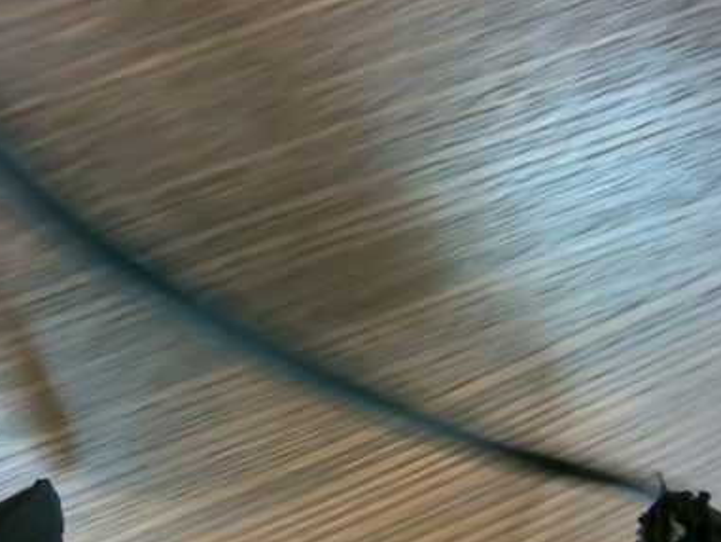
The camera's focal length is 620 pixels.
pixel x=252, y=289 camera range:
3.8 in
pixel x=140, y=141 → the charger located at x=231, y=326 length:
1.3 in
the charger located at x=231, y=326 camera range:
3.9 in
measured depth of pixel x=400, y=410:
4.8 in
